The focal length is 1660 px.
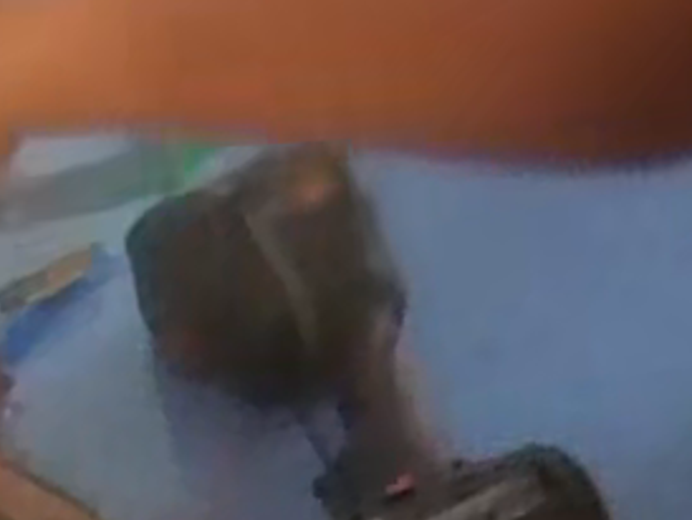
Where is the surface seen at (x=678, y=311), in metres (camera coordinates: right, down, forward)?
(0.161, 0.025, 0.801)

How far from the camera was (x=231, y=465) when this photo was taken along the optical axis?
755mm

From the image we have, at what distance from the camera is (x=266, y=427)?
769 millimetres

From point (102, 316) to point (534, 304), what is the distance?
0.209 metres

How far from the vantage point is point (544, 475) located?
2.177ft

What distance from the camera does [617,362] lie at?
79.8 cm

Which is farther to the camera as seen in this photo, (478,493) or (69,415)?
(69,415)

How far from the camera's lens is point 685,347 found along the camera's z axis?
2.620ft

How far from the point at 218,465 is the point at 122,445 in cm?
4.6

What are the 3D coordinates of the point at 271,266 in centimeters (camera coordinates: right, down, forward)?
(-3.4, 0.3, 76.5)

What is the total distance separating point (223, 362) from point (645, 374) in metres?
0.203

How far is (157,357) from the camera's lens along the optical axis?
0.790 meters

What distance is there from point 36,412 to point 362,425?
162 mm

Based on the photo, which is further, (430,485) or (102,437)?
(102,437)

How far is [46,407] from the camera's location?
0.775 metres

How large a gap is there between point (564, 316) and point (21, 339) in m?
0.261

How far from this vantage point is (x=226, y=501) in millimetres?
742

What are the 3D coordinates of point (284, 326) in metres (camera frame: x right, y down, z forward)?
(-0.028, 0.031, 0.765)

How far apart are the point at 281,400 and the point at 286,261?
6.5 centimetres

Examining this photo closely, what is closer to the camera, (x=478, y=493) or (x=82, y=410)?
(x=478, y=493)

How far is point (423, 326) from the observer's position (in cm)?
79.6
